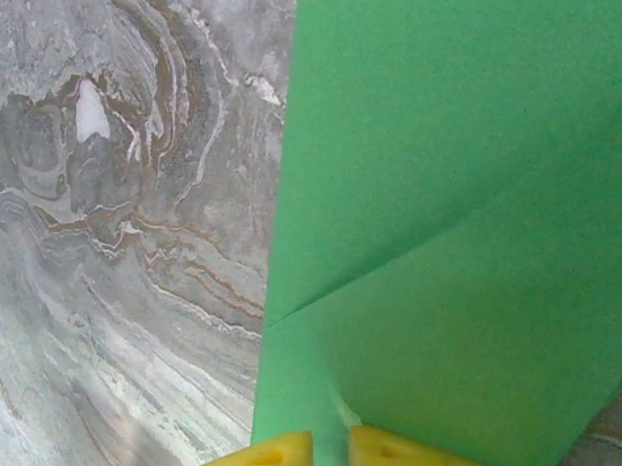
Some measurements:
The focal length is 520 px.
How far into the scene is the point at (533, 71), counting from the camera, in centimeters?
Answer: 6.3cm
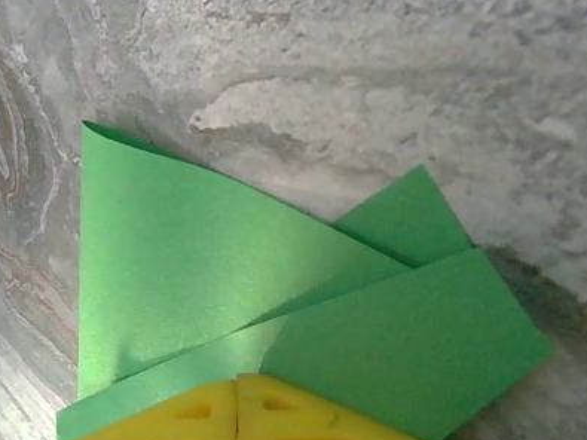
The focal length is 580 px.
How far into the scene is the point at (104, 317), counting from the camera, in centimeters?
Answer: 11.5cm
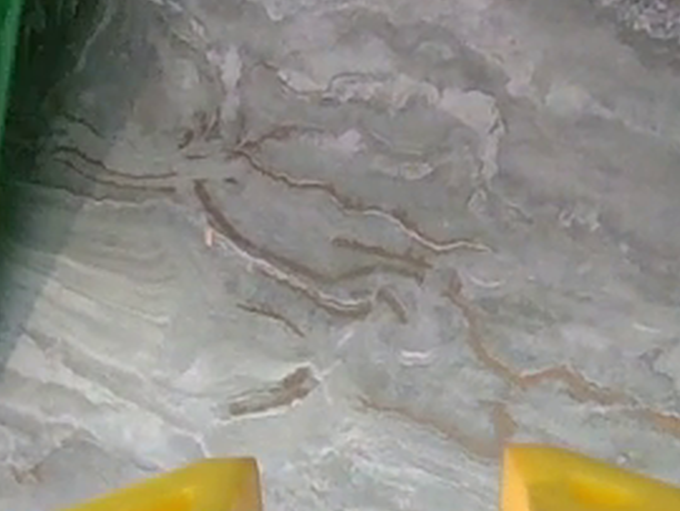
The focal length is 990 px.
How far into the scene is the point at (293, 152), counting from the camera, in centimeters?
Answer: 20.9cm
